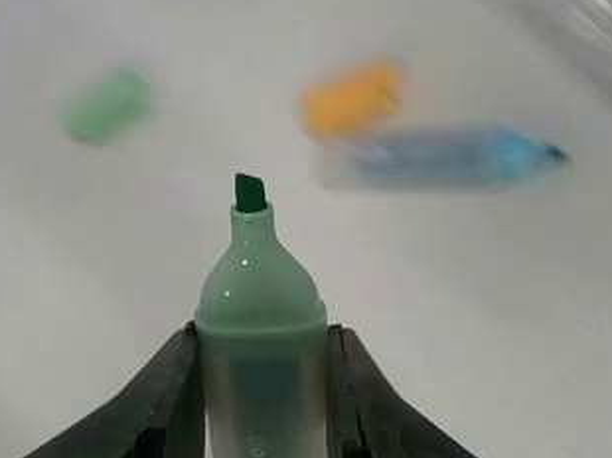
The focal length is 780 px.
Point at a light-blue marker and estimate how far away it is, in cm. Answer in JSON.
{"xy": [482, 156], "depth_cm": 31.5}
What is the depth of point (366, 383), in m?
0.112
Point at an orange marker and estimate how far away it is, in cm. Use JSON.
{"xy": [346, 103], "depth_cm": 33.9}
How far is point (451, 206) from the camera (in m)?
0.329
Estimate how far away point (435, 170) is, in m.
0.328
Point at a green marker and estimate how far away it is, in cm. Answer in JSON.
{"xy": [263, 314], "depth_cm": 13.2}
